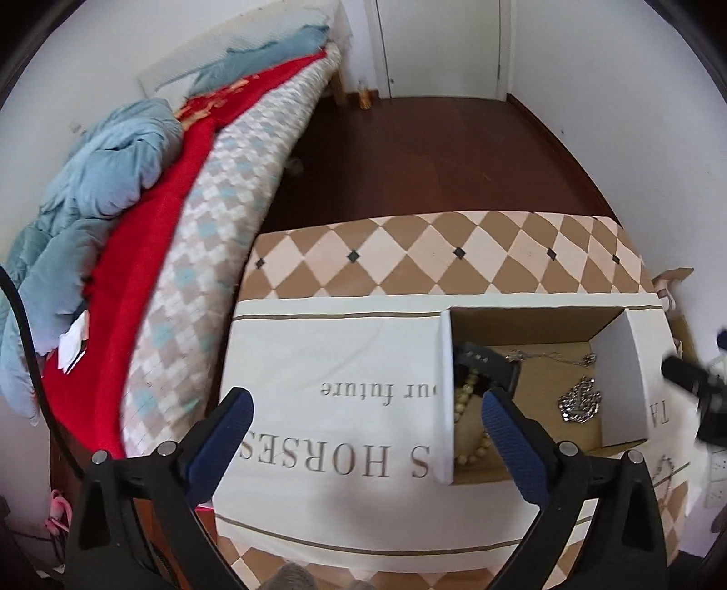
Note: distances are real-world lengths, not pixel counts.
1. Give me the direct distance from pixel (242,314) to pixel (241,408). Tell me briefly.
Roughly 23 cm in a straight line.
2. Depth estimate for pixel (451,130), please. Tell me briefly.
Around 124 cm.
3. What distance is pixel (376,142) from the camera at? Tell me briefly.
Approximately 124 cm.
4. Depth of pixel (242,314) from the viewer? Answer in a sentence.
Its depth is about 30 cm.
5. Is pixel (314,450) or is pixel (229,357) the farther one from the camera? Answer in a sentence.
Pixel (229,357) is further away.
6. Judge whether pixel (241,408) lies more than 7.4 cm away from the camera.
yep
